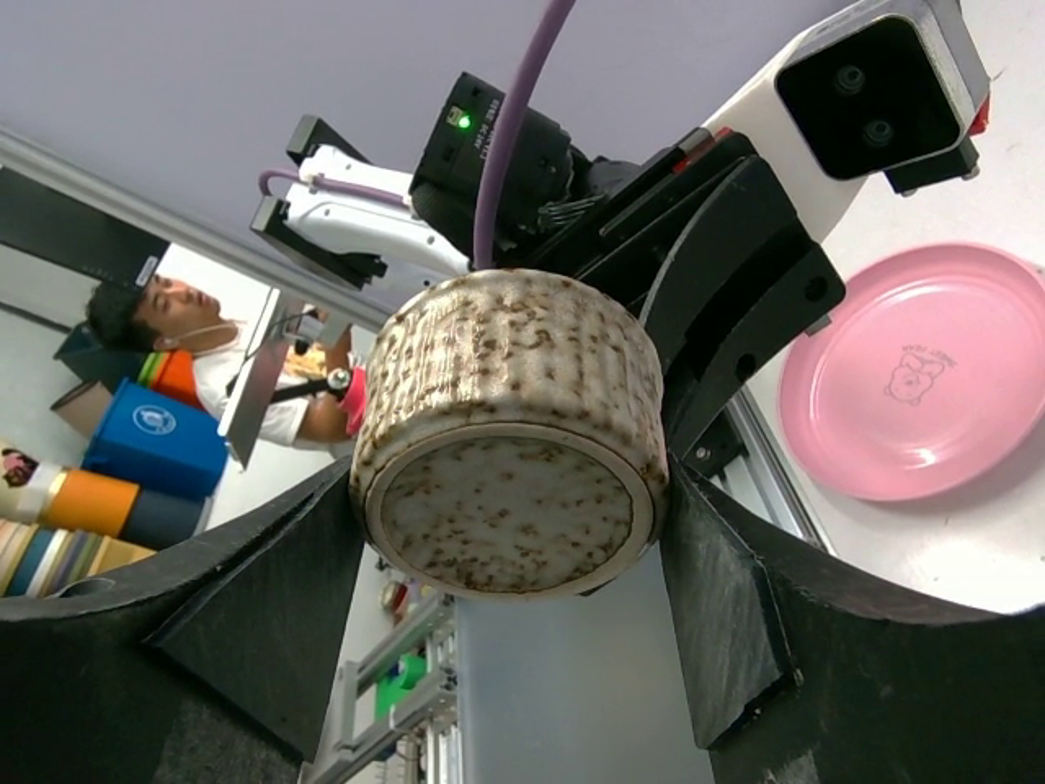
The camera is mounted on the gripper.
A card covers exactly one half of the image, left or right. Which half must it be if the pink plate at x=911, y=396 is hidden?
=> right
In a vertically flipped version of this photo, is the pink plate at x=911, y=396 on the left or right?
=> right
